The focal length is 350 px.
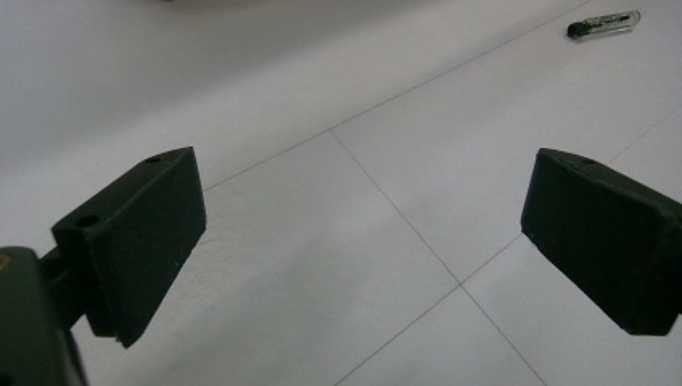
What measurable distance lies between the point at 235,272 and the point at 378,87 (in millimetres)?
120

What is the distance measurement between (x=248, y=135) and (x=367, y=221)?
6.9 cm

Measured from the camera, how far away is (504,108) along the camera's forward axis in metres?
0.189

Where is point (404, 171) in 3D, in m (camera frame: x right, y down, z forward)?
(0.029, -0.010, 0.163)

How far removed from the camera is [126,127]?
0.160m

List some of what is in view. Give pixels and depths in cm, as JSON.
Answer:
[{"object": "tube", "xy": [603, 23], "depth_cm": 22.2}]

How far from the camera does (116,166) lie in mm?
150

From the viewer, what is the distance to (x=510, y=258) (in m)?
0.145

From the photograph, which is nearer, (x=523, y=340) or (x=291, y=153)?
(x=523, y=340)

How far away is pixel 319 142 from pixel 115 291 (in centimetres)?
11.8

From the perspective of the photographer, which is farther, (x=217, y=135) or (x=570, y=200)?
(x=217, y=135)

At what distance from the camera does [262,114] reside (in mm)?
172

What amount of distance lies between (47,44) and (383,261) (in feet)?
0.674

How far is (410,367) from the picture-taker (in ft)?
0.396

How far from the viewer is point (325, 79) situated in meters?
0.188

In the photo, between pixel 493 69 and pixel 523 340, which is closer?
pixel 523 340

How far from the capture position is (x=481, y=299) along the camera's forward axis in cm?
13.5

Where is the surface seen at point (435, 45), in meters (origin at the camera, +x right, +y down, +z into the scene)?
(0.057, -0.089, 0.211)
